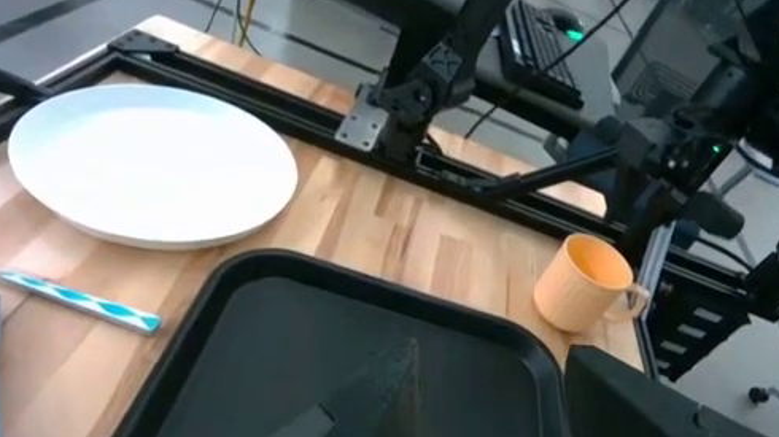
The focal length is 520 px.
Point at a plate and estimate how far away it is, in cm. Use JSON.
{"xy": [147, 161], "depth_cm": 56.1}
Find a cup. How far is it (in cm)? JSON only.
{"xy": [585, 282], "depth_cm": 57.7}
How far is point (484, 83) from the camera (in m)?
1.021
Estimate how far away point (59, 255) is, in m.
0.443
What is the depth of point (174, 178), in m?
0.557
